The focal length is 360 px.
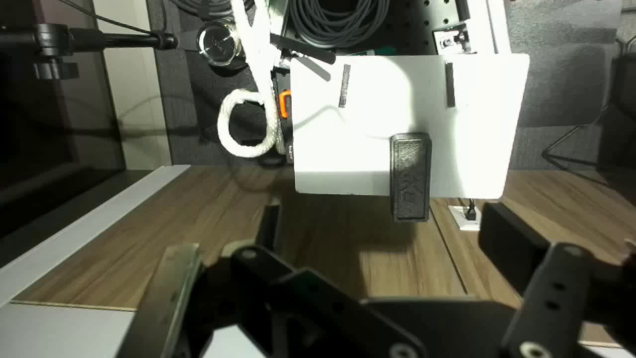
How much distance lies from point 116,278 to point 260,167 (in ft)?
2.682

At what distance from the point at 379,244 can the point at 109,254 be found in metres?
0.697

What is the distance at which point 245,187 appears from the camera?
1.364 m

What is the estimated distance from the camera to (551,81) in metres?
0.515

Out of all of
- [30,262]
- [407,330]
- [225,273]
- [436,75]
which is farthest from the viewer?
[30,262]

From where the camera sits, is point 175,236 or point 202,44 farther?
point 175,236

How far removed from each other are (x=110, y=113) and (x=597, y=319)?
1752 mm

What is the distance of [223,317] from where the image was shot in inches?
4.58

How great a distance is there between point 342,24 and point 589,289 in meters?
0.464

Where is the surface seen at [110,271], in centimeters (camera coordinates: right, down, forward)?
(-49.1, 21.9, 86.4)

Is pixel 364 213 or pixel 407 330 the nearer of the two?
pixel 407 330

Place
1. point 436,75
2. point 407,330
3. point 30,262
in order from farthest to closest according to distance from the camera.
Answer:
point 30,262 → point 436,75 → point 407,330

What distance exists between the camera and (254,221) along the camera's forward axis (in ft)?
3.588

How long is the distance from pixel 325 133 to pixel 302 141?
0.035 meters

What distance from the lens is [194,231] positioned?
1.045m

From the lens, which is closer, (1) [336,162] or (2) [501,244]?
(2) [501,244]

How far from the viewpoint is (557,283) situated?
93 mm

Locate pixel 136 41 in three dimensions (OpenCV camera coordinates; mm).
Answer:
(-254, -195, 515)

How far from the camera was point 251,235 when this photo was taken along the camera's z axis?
100.8 centimetres

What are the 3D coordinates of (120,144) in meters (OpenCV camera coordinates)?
(-0.864, -0.151, 1.606)

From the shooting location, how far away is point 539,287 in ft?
0.300

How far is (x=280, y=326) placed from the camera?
0.318 ft

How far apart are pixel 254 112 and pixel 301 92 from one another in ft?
0.339
